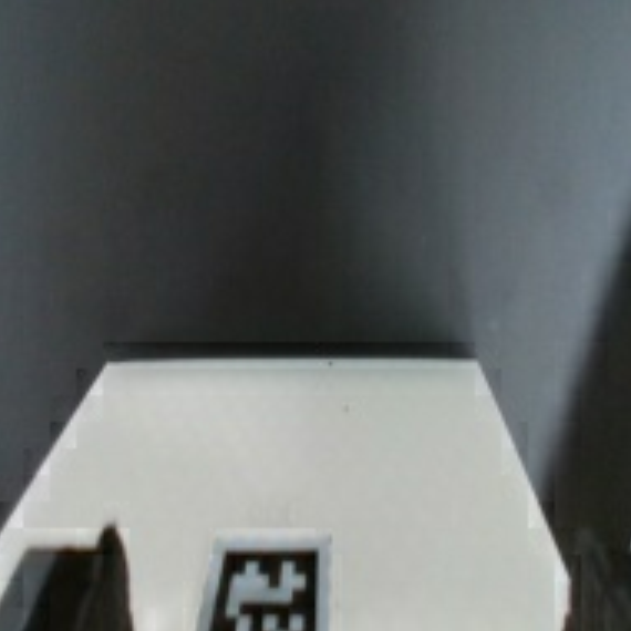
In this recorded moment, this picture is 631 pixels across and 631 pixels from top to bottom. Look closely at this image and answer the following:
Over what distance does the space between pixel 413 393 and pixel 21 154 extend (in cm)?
12.8

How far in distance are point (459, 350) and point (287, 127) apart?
0.070 meters

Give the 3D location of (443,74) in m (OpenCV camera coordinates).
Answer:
(0.039, -0.041, 0.158)

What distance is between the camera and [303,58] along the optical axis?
0.158 metres

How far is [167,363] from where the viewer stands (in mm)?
176

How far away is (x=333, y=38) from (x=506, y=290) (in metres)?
0.071

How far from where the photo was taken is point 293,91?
16.0cm

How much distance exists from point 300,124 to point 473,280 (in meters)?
0.062

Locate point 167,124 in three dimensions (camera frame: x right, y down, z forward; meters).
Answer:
(-0.046, -0.033, 0.163)

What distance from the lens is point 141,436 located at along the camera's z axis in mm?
125

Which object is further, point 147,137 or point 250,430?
point 147,137

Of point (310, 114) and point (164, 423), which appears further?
point (310, 114)

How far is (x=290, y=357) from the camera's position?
0.175 metres

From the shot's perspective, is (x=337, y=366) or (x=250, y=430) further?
(x=337, y=366)

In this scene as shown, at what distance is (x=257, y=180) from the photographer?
0.165 m

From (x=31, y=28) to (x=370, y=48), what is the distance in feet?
0.335

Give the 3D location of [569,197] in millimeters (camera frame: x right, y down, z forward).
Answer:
(79, -21, 164)

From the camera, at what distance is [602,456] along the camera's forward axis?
17.8 centimetres

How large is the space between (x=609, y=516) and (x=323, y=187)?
0.387 feet

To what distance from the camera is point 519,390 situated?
175 mm

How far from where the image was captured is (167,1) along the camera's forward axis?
157mm
